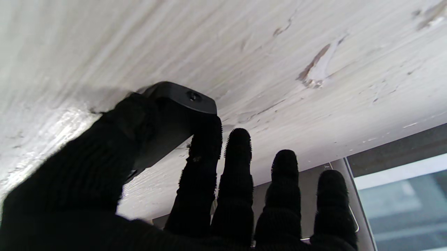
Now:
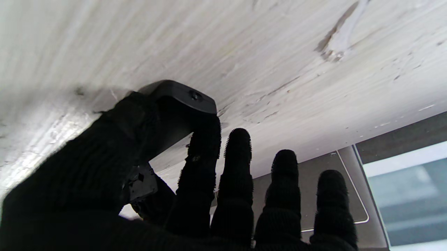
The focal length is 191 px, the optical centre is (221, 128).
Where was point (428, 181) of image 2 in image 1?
[413, 195]
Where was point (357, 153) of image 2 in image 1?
[348, 166]
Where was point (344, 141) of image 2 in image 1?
[335, 154]
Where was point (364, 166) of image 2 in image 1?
[354, 179]
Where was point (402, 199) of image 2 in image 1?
[389, 212]
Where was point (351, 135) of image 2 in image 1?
[341, 149]
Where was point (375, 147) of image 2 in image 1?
[365, 160]
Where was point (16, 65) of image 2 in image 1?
[43, 90]
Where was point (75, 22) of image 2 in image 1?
[97, 60]
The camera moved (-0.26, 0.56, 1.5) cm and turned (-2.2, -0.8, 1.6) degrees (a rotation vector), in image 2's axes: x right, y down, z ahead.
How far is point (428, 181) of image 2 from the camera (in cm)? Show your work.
Match in image 1: (413, 195)
Lens distortion: too large to triangulate
Depth ≈ 34.7 cm
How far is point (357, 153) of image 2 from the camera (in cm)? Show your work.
Match in image 1: (348, 166)
Lens distortion: small
Without the rotation = (348, 166) rotated by (2.2, 0.8, -1.6) degrees = (352, 155)
Disparity in x = 352 - 357 = -5 px, too small to triangulate
Depth ≈ 42.1 cm
